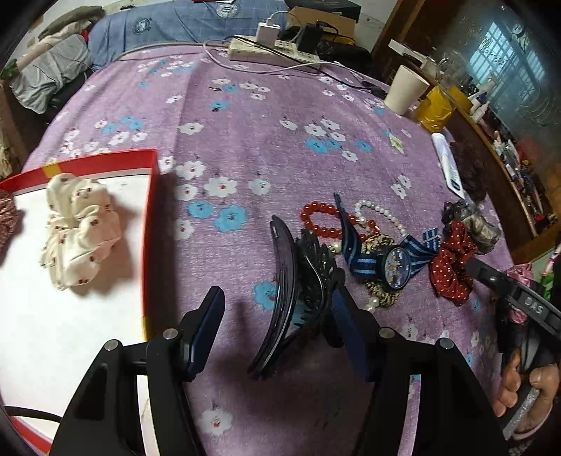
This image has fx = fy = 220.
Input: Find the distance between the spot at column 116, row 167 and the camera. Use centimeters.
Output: 14.2cm
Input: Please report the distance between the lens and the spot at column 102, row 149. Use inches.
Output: 6.5in
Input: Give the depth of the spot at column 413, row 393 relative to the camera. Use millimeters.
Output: 132mm
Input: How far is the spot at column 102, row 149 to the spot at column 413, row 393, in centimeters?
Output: 40.5cm
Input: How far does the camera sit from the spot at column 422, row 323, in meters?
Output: 0.166m
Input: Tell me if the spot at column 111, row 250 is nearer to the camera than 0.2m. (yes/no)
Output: Yes
